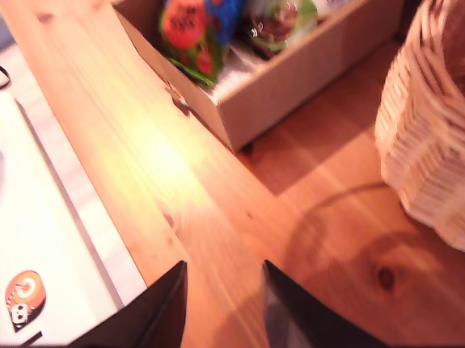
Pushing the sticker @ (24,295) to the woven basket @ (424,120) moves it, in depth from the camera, closer
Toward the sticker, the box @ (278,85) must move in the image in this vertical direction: down.
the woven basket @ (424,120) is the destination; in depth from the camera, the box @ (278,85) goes closer
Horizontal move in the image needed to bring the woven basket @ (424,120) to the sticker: left.
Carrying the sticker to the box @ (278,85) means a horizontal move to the right in the frame.
